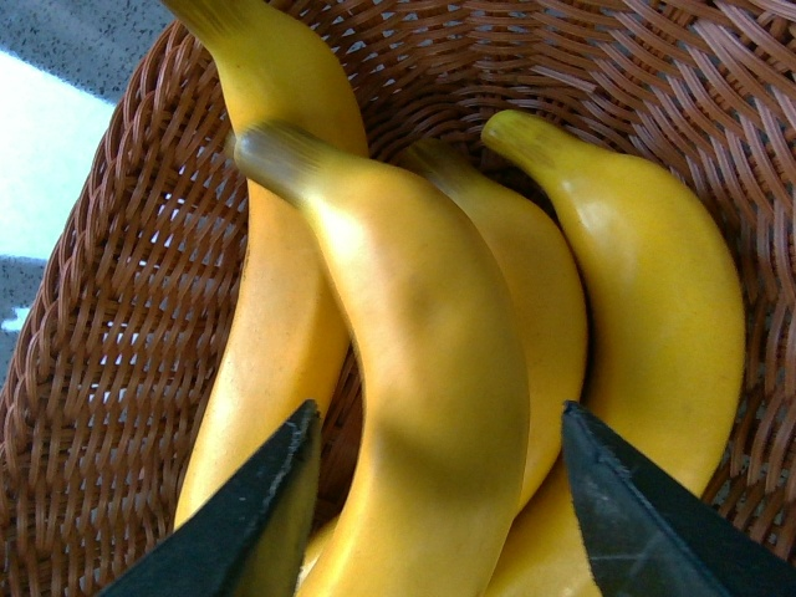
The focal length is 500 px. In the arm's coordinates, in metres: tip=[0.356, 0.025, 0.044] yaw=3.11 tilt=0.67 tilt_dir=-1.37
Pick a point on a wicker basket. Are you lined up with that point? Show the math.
Wicker basket: at (680, 83)
Where the gripper would land, going straight down: (437, 415)
Error right in the picture ≈ 0.063 m
Error up in the picture ≈ 0.090 m
Picture right, in the arm's axes = (cos(yaw), sin(yaw)) = (cos(3.11), sin(3.11)) = (-1.000, 0.032)
Picture up, in the arm's axes = (-sin(yaw), cos(yaw)) = (-0.032, -1.000)
Move = error right × picture right + error up × picture up = 0.063 × (-1.000, 0.032) + 0.090 × (-0.032, -1.000) = (-0.066, -0.088) m
New position = tip + move = (0.356, 0.025) + (-0.066, -0.088) = (0.290, -0.063) m
Length of the move = √((-0.066)² + (-0.088)²) = 0.110 m
Lined up (within 0.02 m)? 0.110 ≥ 0.02, so no
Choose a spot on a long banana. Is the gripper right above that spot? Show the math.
Long banana: at (286, 348)
Where the gripper would land, going straight down: (437, 415)
Error right in the picture ≈ -0.047 m
Error up in the picture ≈ 0.015 m
Picture right, in the arm's axes = (cos(yaw), sin(yaw)) = (cos(3.11), sin(3.11)) = (-1.000, 0.032)
Picture up, in the arm's axes = (-sin(yaw), cos(yaw)) = (-0.032, -1.000)
Move = error right × picture right + error up × picture up = -0.047 × (-1.000, 0.032) + 0.015 × (-0.032, -1.000) = (0.047, -0.017) m
New position = tip + move = (0.356, 0.025) + (0.047, -0.017) = (0.403, 0.008) m
Length of the move = √(0.047² + (-0.017)²) = 0.050 m
Lined up (within 0.02 m)? 0.050 ≥ 0.02, so no
